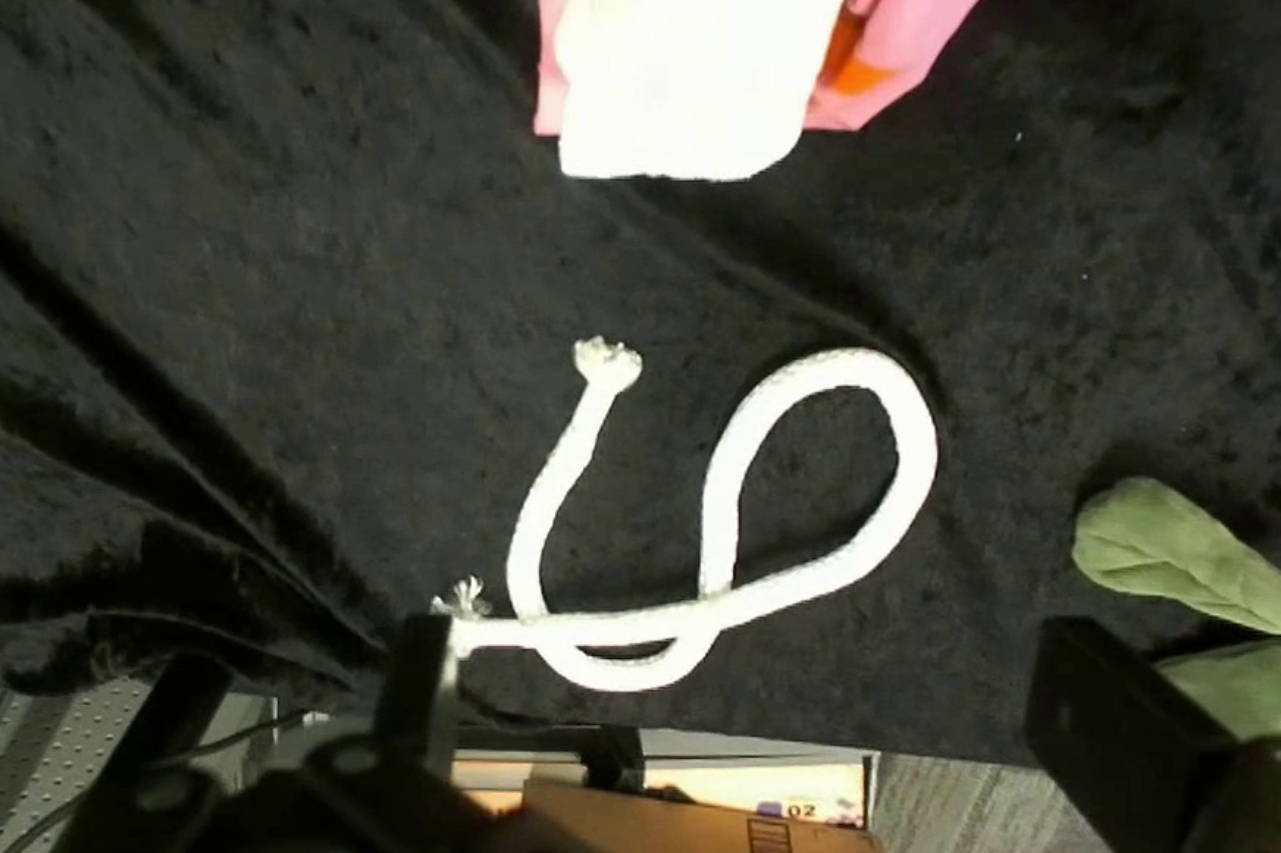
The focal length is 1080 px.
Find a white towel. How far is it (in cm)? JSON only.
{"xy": [692, 44], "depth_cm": 25.7}
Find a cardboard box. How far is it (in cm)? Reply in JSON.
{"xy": [698, 847], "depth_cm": 98.1}
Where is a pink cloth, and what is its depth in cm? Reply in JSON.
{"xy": [921, 18], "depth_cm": 27.0}
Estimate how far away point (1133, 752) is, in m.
0.133
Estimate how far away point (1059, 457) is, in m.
0.420
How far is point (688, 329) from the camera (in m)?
0.410
